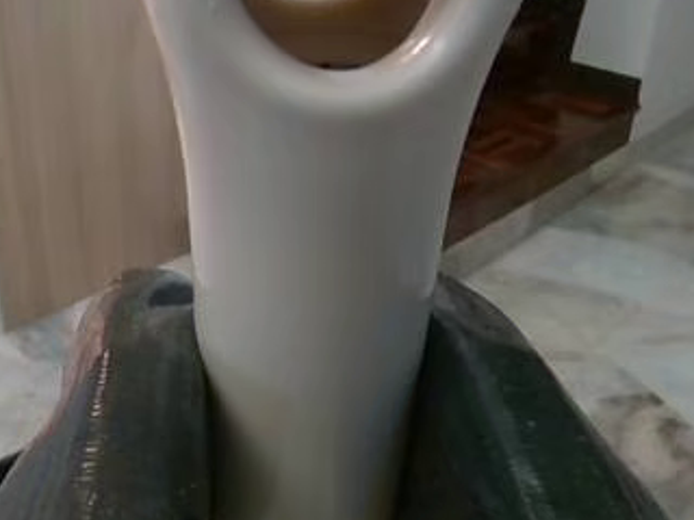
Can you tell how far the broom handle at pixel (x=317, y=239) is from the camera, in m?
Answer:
0.065 m
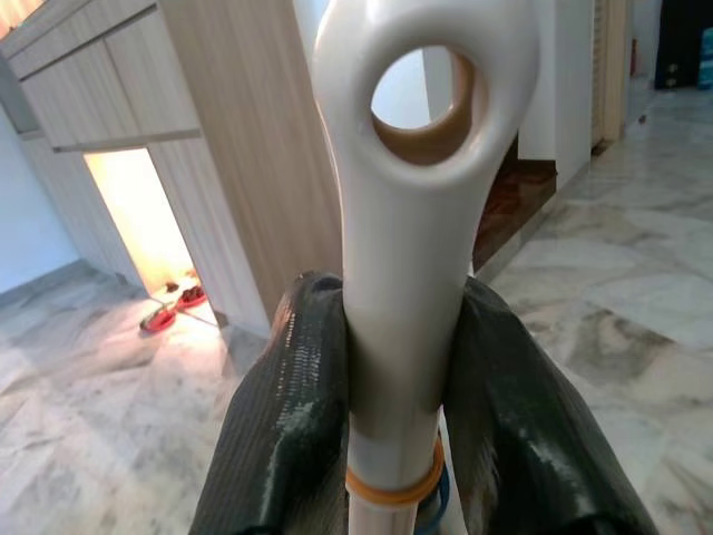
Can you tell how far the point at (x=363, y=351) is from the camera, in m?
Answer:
0.079 m
